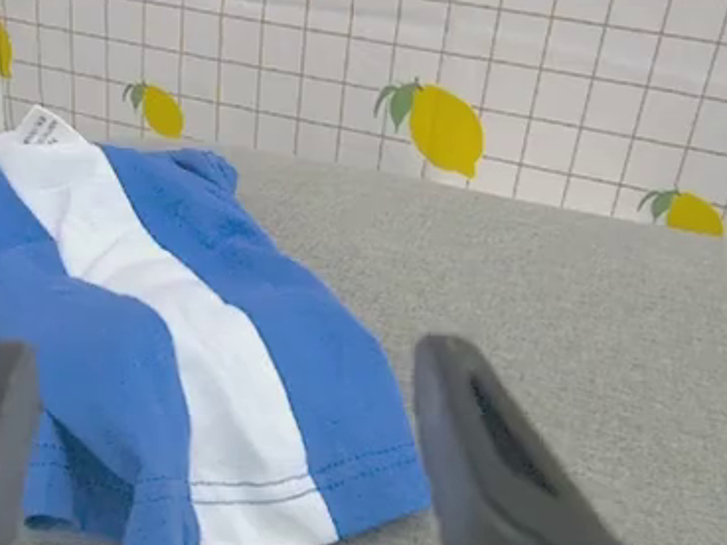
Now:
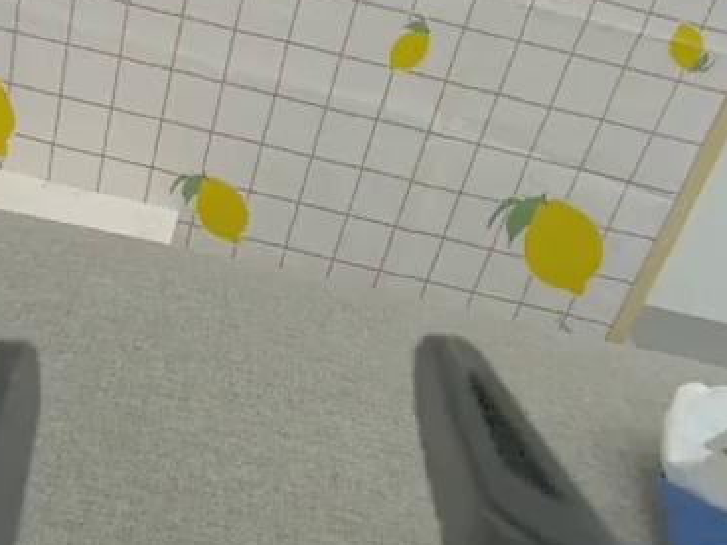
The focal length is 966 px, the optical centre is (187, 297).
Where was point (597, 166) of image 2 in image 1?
out of view
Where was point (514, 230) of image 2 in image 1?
out of view
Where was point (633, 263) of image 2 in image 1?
out of view
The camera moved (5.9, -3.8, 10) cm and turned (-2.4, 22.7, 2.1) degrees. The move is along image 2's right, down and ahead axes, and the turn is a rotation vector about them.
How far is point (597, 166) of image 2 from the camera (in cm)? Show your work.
Match in image 1: out of view, so can't triangulate
Estimated depth ~ 89.2 cm
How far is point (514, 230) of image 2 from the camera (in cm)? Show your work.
Match in image 1: out of view, so can't triangulate
Estimated depth ~ 93.1 cm
